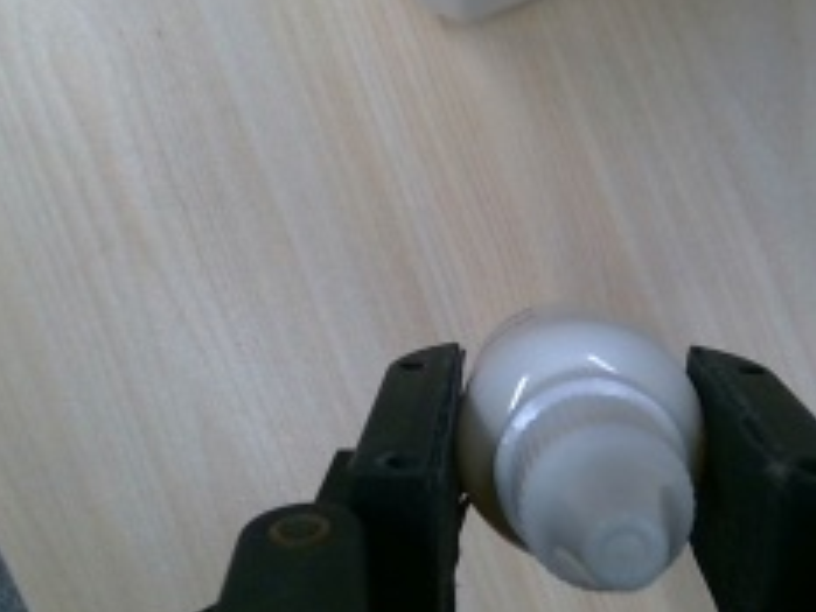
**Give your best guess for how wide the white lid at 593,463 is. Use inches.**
approx. 0.9 in

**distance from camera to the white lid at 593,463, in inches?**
approx. 3.0 in

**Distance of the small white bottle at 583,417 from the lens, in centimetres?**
approx. 8.0 cm

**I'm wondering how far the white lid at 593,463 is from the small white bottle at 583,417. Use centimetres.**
approx. 0.6 cm

